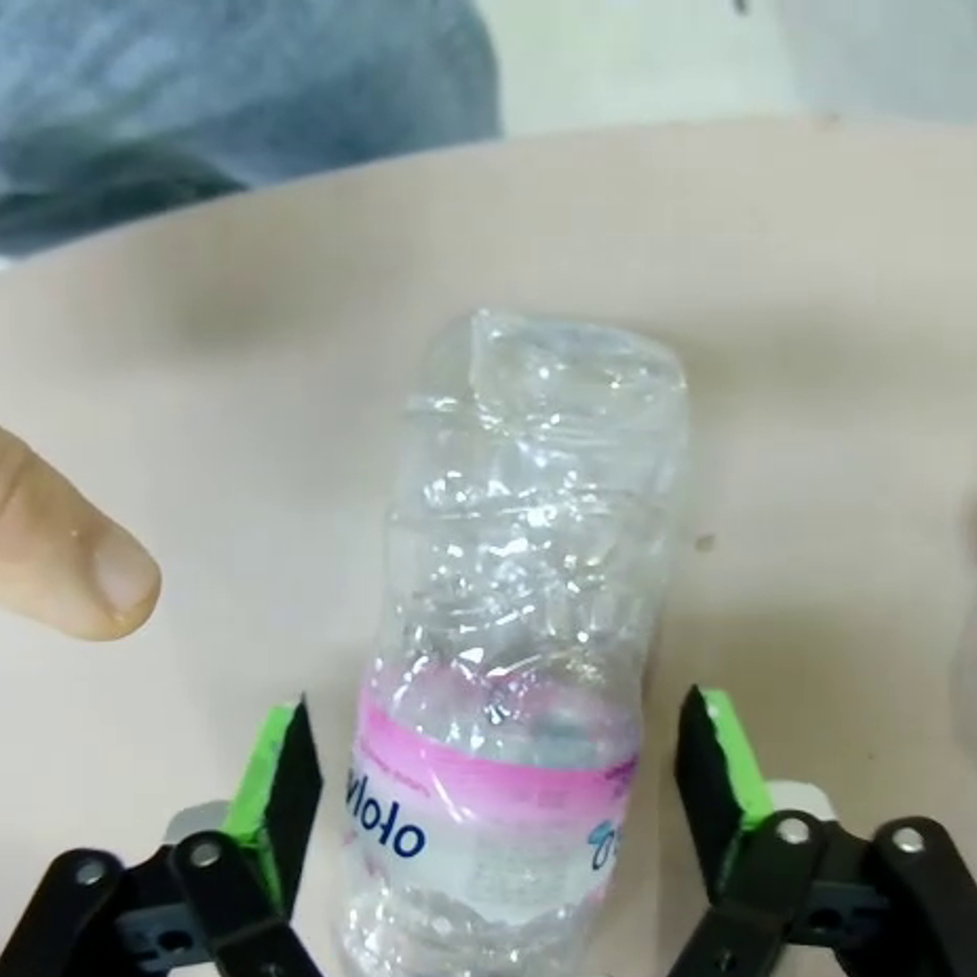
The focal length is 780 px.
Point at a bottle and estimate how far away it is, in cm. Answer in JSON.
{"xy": [547, 427], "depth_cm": 12.9}
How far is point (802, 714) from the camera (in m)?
0.15
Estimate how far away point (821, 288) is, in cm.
14.6
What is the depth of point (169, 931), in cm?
9.5
